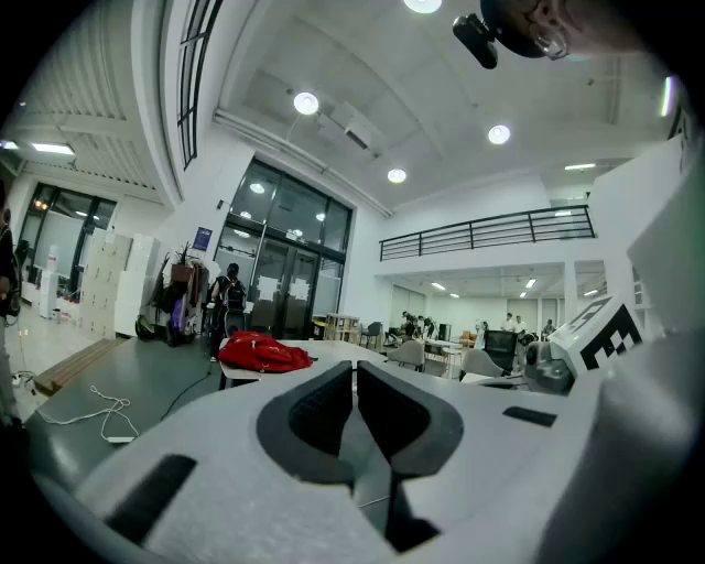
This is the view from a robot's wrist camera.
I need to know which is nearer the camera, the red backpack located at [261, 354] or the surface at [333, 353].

The red backpack located at [261, 354]

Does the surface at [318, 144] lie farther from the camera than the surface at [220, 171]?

Yes

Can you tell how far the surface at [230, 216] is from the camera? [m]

About 3.09 meters

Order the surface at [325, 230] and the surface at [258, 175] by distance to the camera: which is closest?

The surface at [258, 175]

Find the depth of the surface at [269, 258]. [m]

About 3.79 meters

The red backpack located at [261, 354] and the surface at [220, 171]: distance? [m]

About 4.18 meters

